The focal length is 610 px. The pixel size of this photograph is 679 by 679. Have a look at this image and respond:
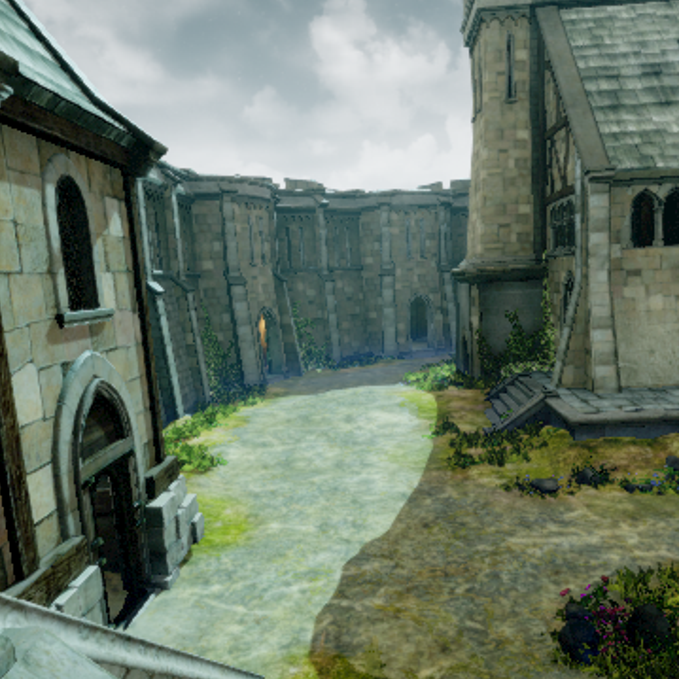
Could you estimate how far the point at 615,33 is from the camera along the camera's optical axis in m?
22.5

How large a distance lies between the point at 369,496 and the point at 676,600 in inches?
288

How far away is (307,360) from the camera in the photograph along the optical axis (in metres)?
34.3

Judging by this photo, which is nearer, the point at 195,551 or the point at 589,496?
the point at 195,551

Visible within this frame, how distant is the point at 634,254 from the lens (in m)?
18.9

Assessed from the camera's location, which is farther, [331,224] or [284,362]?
[331,224]

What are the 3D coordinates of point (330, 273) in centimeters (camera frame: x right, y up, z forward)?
(-52, 394, 3756)

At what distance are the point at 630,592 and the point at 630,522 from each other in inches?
122

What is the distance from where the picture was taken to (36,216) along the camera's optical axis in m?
8.05

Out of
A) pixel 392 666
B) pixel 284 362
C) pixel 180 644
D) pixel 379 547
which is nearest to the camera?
pixel 392 666

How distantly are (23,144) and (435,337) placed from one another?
33744mm

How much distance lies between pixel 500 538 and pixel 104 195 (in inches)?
368

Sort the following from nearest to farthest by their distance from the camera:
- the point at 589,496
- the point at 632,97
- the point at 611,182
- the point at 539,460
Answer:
the point at 589,496 < the point at 539,460 < the point at 611,182 < the point at 632,97

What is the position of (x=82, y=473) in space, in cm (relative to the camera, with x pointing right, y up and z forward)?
(-352, -187, 836)

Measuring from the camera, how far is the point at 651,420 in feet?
50.8

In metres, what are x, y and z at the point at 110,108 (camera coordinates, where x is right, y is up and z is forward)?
(-3.76, 3.77, 10.43)

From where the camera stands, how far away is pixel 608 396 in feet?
58.4

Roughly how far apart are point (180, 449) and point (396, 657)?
1062 cm

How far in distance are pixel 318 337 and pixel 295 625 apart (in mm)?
28525

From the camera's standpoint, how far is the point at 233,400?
26.6m

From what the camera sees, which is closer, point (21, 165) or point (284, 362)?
point (21, 165)

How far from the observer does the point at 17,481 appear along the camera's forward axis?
701 centimetres

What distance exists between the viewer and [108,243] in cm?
1003
